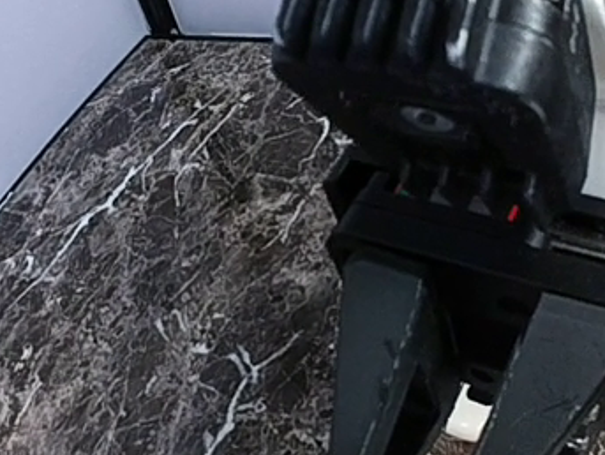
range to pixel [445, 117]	2.7 in
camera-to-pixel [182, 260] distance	20.1 in
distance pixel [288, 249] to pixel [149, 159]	8.2 in
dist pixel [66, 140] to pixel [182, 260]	10.8 in
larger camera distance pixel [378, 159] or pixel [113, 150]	pixel [113, 150]
